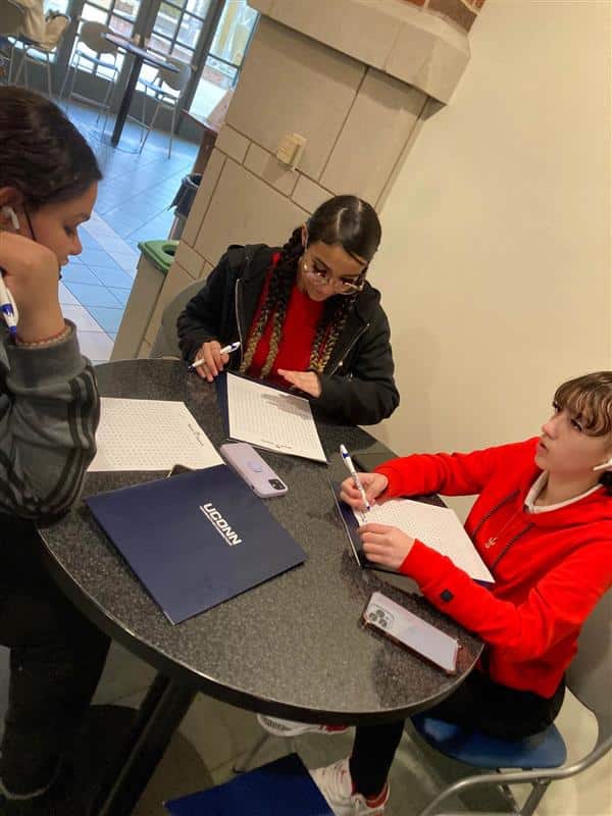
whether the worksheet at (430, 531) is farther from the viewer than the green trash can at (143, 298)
No.
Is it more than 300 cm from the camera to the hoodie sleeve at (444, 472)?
No.
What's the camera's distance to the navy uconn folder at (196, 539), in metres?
It's roughly 1.274 m from the lens.
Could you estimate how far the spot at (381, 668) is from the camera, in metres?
That's 1.239 m.
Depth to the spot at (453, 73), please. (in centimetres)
203.1 cm, roughly.
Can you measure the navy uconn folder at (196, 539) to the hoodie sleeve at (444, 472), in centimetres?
Around 59.4 cm, point to point.
